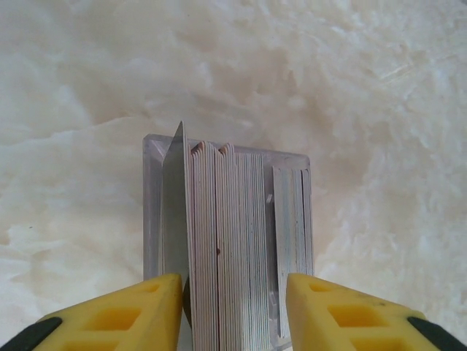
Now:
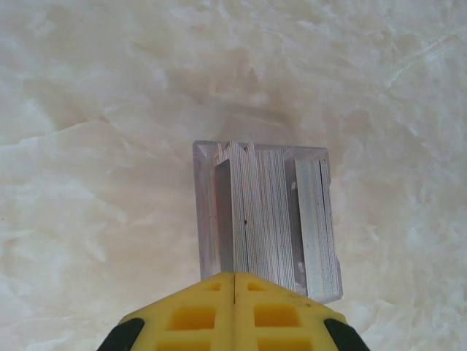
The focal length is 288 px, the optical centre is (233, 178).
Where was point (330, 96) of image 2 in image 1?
[358, 105]
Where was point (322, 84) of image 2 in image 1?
[352, 92]
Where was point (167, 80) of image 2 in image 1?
[211, 76]
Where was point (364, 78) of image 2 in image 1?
[386, 89]
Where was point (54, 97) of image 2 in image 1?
[91, 85]
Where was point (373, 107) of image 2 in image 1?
[393, 118]
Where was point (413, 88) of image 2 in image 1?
[424, 102]
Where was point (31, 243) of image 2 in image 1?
[65, 254]
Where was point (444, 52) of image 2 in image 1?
[447, 70]
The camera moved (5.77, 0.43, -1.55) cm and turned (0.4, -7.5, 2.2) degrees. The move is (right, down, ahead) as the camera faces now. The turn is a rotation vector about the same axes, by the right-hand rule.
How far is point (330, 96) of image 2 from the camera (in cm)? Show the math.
Same point in image 1: (358, 105)
Lens distortion: small
With the camera's turn undone = (358, 105) rotated by (-0.4, 7.5, -2.2) degrees = (402, 96)
Disparity in x = 402 - 330 = 72 px
Pixels from centre = 402 - 233 = 169 px
Depth = (focal length · move right - pixels from centre · move ahead) / disparity = (288 · 5.77 - 169 · (-1.55)) / 72 = (1661.76 - (-261.95)) / 72 = 1923.71 / 72 = 26.7 cm
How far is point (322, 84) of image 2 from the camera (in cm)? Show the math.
Same point in image 1: (352, 92)
Lens distortion: small
With the camera's turn undone = (352, 92) rotated by (-0.4, 7.5, -2.2) degrees = (395, 83)
Disparity in x = 395 - 322 = 73 px
Pixels from centre = 395 - 233 = 162 px
Depth = (focal length · move right - pixels from centre · move ahead) / disparity = (288 · 5.77 - 162 · (-1.55)) / 73 = (1661.76 - (-251.1)) / 73 = 1912.86 / 73 = 26.2 cm
